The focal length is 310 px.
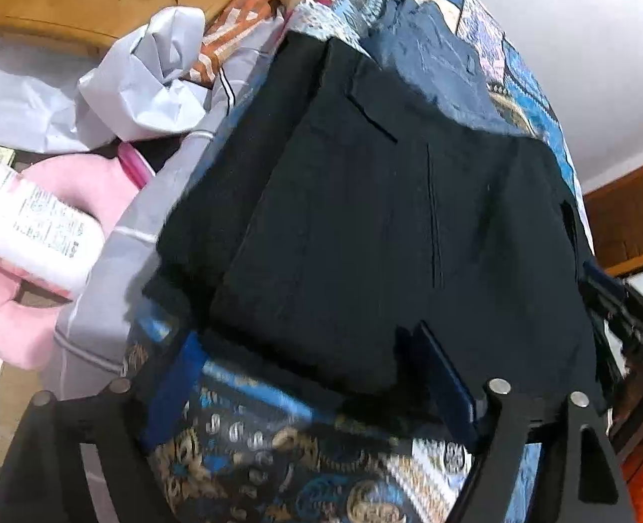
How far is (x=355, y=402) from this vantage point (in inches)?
4.44

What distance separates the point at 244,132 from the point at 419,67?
29.6cm

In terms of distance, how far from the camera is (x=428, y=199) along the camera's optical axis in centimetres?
16.0

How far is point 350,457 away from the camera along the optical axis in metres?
0.104

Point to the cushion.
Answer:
(30, 320)

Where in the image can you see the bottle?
(27,230)

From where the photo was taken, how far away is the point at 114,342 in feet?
0.413

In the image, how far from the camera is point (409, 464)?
0.109m

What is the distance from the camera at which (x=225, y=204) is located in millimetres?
99

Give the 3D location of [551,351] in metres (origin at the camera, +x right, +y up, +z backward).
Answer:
(0.129, -0.053, -0.133)

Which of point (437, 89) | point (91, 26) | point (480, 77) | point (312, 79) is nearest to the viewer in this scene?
point (312, 79)

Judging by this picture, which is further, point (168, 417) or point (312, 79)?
point (312, 79)

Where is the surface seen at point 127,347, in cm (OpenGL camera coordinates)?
(-9.4, -4.4, -12.5)

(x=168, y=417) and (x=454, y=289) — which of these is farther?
(x=454, y=289)

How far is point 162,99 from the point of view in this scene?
205 mm

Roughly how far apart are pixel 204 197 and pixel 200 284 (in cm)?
2.9

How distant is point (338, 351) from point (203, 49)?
1.087ft

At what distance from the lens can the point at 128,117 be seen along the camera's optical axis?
184mm

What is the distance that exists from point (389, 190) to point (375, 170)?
0.040ft
